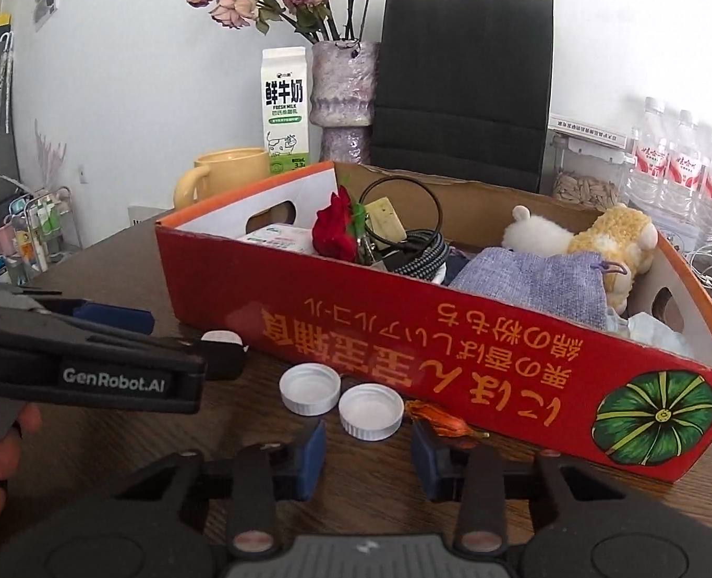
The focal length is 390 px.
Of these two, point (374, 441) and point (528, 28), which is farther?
point (528, 28)

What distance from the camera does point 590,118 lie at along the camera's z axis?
48.6cm

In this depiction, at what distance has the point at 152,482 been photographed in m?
0.07

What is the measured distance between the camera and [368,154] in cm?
61.4

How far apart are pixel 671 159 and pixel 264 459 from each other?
2.057ft

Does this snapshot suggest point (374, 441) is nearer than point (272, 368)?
Yes

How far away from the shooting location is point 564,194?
456mm

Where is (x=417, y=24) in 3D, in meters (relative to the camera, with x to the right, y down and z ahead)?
(0.083, -0.391, 0.465)

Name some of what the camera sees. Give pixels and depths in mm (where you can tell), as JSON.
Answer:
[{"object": "orange wrapped sweet", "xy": [438, 418]}, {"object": "plush toy", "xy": [591, 244], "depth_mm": 244}]

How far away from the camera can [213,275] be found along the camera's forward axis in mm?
204

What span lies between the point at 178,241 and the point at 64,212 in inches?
65.73

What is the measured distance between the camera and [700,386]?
104 mm

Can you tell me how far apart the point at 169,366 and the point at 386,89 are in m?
0.54

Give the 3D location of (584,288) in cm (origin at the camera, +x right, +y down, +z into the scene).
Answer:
(12.8, -0.4, 19.1)

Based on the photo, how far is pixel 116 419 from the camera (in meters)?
0.17

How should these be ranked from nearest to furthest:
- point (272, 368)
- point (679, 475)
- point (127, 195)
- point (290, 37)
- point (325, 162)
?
point (679, 475) < point (272, 368) < point (325, 162) < point (290, 37) < point (127, 195)

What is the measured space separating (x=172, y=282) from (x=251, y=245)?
0.281 feet

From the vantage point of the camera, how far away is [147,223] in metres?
0.46
